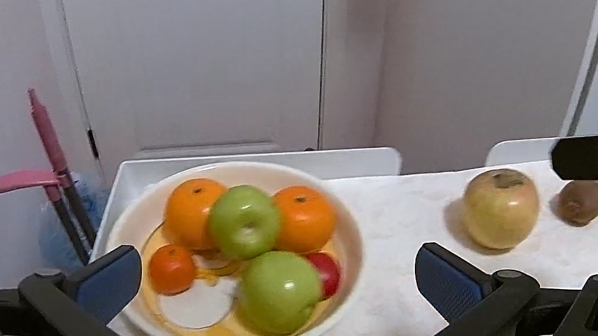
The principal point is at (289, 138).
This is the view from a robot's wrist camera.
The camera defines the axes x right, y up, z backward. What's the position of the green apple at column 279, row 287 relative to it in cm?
0.0, -8.7, -27.0
